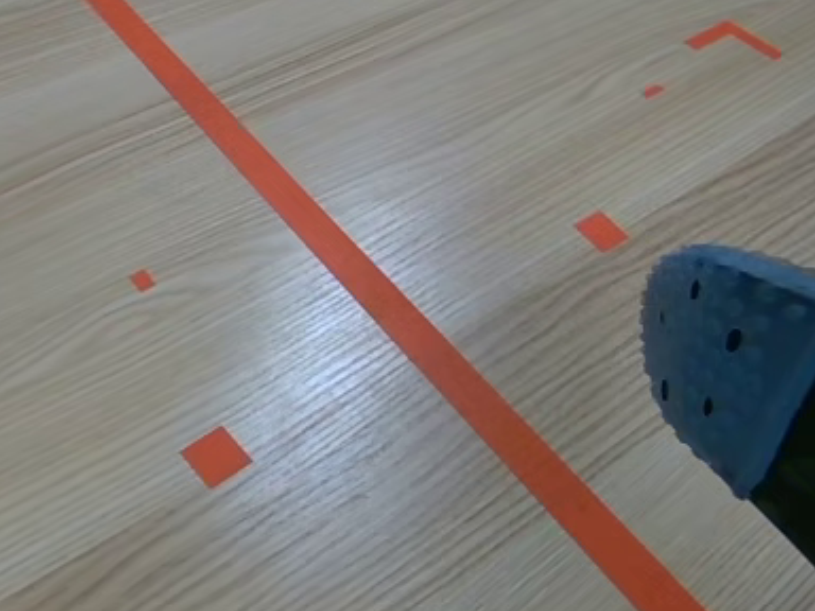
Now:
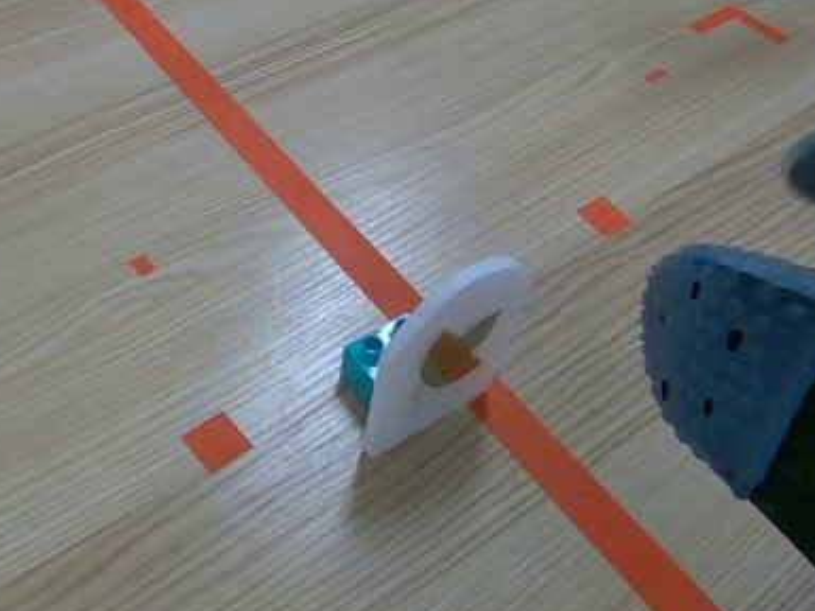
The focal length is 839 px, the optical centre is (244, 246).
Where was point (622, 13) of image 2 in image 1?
[619, 29]
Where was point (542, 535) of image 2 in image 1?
[541, 550]
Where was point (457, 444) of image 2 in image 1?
[456, 458]
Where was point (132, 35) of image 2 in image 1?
[133, 51]
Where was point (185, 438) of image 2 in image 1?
[184, 453]
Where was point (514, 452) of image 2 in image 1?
[513, 468]
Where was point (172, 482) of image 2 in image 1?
[172, 497]
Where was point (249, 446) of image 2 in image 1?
[248, 461]
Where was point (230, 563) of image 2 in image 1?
[229, 578]
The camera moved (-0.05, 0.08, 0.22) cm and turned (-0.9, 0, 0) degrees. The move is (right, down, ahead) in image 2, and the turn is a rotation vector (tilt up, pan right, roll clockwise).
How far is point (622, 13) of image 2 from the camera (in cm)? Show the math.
Same point in image 1: (619, 29)
Lens distortion: small
Without the rotation = (619, 29) rotated by (0.9, 0, 0) degrees = (621, 15)
Parallax in y = 15 - 13 = 2 px, too small to triangulate
Estimated depth ≈ 45.4 cm
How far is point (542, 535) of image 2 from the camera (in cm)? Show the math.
Same point in image 1: (541, 550)
Lens distortion: small
Without the rotation = (541, 550) rotated by (0.9, 0, 0) degrees = (539, 535)
Parallax in x = 539 - 542 = -3 px, too small to triangulate
Estimated depth ≈ 28.9 cm
